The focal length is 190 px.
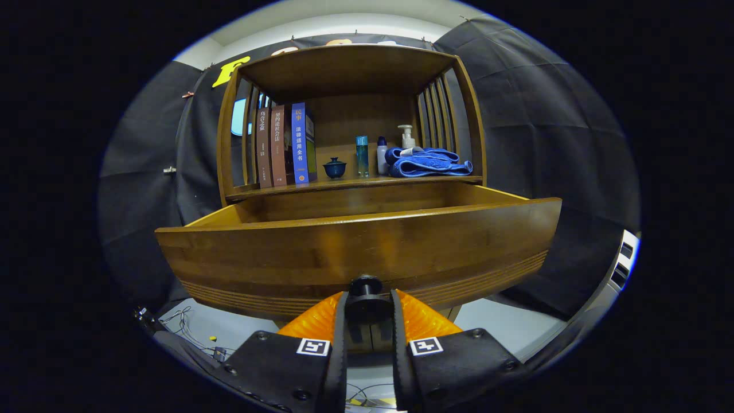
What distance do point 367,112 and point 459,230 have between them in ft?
2.044

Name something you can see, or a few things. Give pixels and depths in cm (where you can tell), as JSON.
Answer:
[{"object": "wooden drawer", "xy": [356, 252], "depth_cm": 14.0}, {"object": "white bottle", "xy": [382, 156]}, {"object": "folded blue towel", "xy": [427, 162], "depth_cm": 36.1}, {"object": "pump bottle", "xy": [406, 136], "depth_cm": 53.8}, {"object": "dark round knob", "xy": [366, 286]}, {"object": "small dark lidded cup", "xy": [334, 167], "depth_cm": 52.4}]

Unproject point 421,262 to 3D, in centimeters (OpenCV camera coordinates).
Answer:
(4.2, 4.6, 14.8)

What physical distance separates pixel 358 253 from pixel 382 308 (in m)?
0.050

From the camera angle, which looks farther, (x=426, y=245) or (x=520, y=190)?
(x=520, y=190)

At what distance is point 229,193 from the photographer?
0.966ft

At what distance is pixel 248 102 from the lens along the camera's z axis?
12.82 inches

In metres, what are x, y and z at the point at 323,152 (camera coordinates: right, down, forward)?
(-0.169, -0.245, 0.610)

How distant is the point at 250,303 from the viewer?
14.2 cm

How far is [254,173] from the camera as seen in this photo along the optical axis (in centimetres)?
42.2

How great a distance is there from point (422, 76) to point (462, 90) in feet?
0.632

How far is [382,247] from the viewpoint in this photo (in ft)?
0.461

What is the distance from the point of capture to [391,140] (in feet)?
2.030

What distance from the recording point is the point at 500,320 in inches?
26.96

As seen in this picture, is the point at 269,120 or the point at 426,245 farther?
the point at 269,120

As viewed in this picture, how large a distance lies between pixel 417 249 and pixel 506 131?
35.63 inches

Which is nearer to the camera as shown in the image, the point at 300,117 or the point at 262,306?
the point at 262,306

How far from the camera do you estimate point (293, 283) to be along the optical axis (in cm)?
14.1
